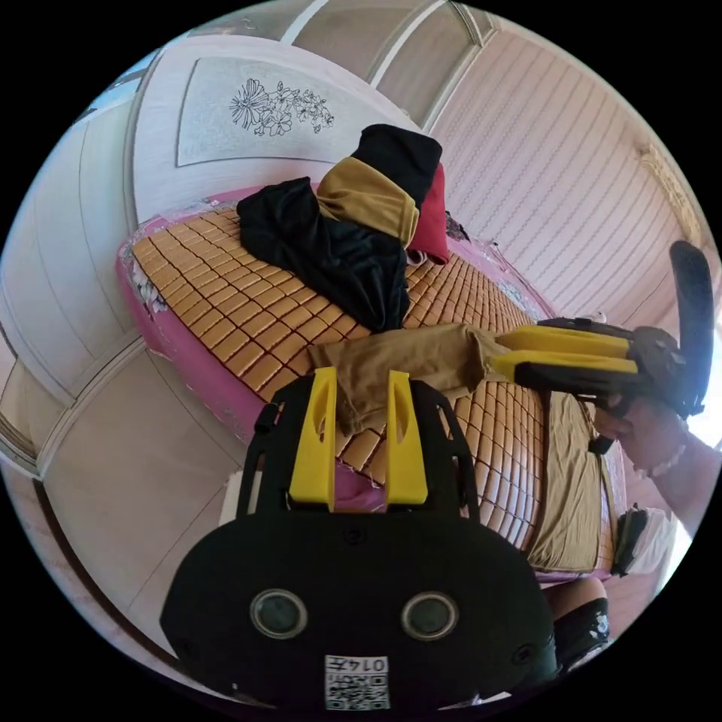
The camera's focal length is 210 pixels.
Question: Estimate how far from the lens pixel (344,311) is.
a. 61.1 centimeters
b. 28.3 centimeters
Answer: b

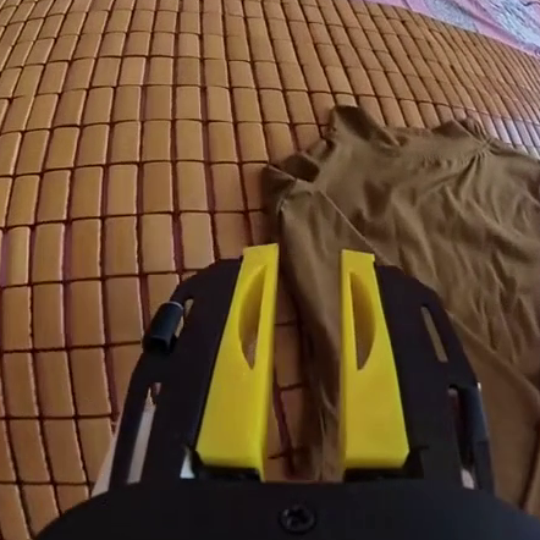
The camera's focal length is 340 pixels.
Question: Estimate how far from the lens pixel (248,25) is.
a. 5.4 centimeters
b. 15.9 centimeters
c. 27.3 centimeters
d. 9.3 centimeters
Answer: c

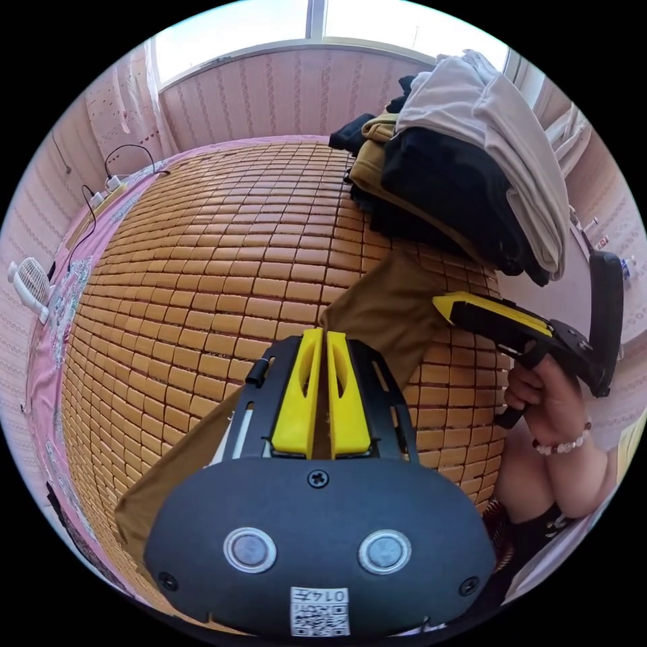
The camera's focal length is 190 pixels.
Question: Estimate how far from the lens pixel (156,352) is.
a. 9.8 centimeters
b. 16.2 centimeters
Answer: b

